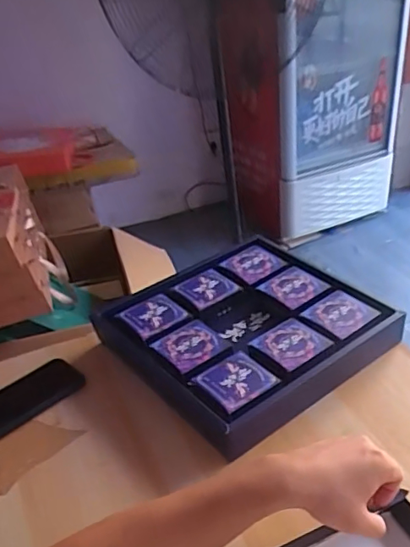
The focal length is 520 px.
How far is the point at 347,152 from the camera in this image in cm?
269.0

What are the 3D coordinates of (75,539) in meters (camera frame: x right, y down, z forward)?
(-0.118, 0.241, 0.453)

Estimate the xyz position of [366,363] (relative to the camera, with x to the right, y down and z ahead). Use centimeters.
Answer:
(23.6, 13.2, 73.3)

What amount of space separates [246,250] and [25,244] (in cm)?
62.5

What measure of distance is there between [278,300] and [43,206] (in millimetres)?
1611

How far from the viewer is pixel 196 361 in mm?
720

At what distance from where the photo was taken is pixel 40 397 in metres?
0.758

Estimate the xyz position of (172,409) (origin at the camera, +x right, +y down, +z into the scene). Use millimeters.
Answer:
(-44, 189, 709)

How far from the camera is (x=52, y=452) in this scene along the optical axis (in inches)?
26.28

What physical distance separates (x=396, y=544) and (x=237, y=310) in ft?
1.483

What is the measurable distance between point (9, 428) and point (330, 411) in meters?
0.439

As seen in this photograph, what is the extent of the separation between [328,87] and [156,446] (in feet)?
7.352

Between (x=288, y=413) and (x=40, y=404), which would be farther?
(x=40, y=404)

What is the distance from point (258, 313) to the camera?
84.5 cm

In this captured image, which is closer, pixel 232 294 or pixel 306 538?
pixel 306 538

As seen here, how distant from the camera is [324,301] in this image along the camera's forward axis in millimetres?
807

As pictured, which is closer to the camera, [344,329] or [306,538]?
[306,538]

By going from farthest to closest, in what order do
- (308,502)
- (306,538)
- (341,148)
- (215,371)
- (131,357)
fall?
(341,148), (131,357), (215,371), (306,538), (308,502)

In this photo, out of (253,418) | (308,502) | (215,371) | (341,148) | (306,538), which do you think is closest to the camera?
(308,502)

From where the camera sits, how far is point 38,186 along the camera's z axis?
2.185m

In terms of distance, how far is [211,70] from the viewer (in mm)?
1887

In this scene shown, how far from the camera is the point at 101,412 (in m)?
0.730

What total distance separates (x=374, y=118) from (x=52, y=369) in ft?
7.867
